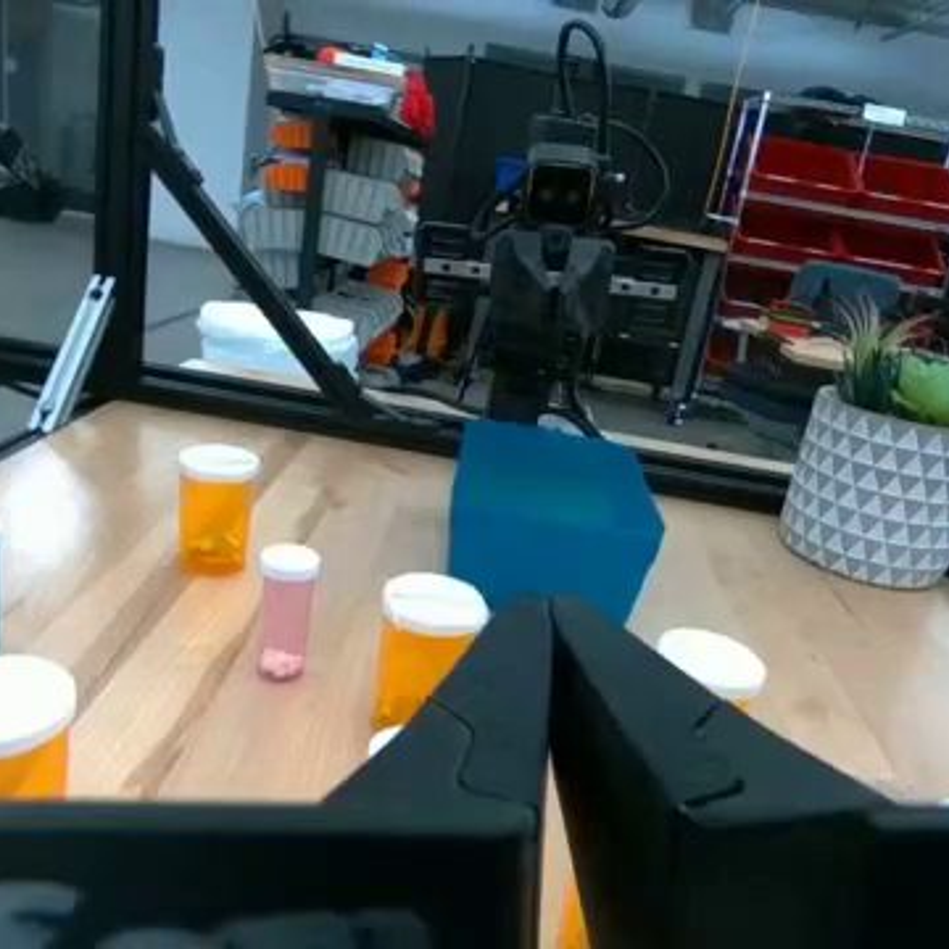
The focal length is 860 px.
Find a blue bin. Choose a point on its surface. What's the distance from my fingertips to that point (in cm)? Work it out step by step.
Where the fingertips would meet: pixel (541, 624), depth ≈ 10.9 cm
Blue bin: pixel (554, 531), depth ≈ 47.8 cm
Forward = object depth − fingertip depth = 47.8 − 10.9 = 36.9 cm
Right of the fingertips ≈ 4.3 cm
Down from the fingertips ≈ 1.1 cm
Straight-line distance = √(forward² + right² + down²) = √(36.9² + 4.3² + 1.1²) = 37.2 cm
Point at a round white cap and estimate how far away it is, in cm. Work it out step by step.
Pixel: (726, 668)
Edge pixels: (672, 631), (759, 689)
Apparent size = √((759 − 672)² + (689 − 631)²) = 105 px
Real size ≈ 4.3 cm
Distance = focal length × real size ÷ apparent size = 860 × 4.3 ÷ 105 = 35.2 cm
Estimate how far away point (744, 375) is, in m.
3.127
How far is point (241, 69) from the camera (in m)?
3.724
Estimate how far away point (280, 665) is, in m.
0.403
